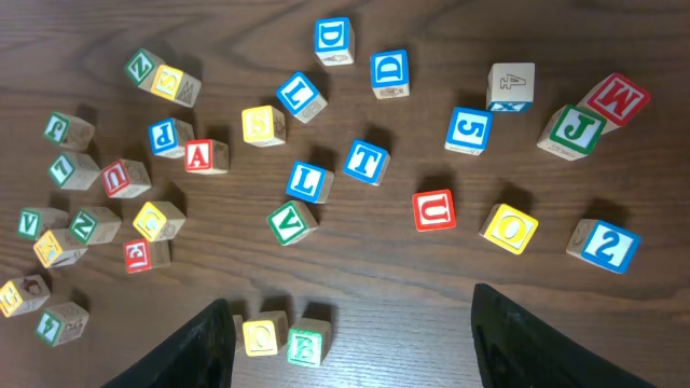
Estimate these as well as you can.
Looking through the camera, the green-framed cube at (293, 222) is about thirty centimetres away.
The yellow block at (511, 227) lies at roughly twenty-six centimetres from the camera.
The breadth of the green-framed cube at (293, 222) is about four centimetres.
